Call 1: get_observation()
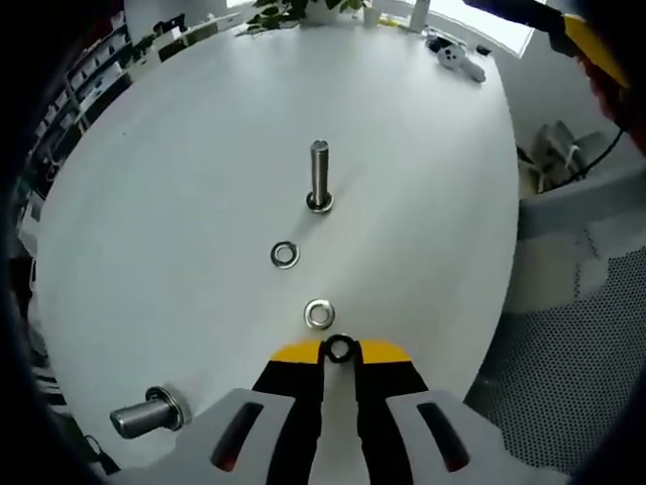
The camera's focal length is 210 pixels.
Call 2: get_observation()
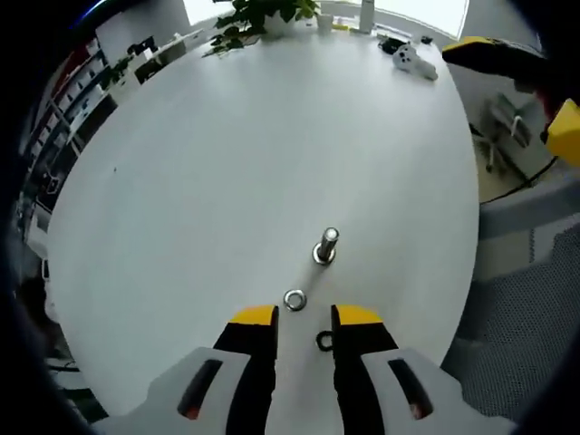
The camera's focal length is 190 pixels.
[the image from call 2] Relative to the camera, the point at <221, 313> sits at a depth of 6.0 inches.
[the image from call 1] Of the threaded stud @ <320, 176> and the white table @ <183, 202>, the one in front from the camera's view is the threaded stud.
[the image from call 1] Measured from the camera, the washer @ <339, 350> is 4.9 inches away.
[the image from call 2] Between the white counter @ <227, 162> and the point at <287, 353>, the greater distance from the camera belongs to the white counter @ <227, 162>.
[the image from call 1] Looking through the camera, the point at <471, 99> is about 10.4 inches away.
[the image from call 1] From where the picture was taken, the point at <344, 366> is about 4.8 inches away.
